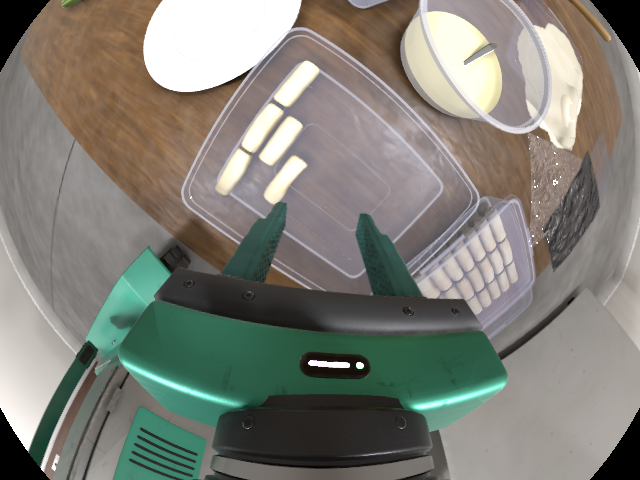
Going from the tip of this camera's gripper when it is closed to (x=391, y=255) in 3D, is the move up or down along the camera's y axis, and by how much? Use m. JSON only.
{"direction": "down", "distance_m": 0.030}

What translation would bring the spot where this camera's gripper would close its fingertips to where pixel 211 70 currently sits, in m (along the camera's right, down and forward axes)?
(-0.155, -0.220, 0.007)

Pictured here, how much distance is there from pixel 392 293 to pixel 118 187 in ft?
1.704

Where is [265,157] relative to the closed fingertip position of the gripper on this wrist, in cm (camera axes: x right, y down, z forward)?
(-7.6, -9.2, 6.7)

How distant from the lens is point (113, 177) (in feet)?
0.969

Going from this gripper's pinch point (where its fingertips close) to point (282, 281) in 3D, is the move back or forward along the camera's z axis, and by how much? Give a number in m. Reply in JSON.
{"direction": "forward", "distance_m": 0.192}

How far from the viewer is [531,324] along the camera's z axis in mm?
528

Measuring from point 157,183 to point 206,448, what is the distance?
42.6 centimetres

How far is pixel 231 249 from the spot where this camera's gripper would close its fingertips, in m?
0.231

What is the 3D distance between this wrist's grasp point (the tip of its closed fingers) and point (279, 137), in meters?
0.139

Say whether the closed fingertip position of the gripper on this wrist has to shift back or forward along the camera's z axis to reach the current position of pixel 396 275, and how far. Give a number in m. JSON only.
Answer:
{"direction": "back", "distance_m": 0.093}

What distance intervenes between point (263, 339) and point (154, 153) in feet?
1.313

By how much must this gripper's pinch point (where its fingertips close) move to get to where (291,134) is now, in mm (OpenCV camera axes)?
(-39, -118, 54)

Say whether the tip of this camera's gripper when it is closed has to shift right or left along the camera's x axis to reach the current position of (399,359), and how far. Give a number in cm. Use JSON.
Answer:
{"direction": "right", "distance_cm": 2.1}

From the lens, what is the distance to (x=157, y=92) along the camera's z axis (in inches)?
9.21

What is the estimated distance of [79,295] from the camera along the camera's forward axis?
1.591 feet

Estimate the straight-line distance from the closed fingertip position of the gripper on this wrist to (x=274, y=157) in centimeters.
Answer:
13.0

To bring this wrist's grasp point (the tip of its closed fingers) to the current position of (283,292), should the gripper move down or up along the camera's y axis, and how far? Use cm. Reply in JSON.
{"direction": "down", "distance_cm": 3.9}

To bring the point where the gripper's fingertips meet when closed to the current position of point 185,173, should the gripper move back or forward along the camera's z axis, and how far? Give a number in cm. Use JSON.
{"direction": "forward", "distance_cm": 9.7}

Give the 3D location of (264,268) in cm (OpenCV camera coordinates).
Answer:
(-3.2, 1.7, 12.3)
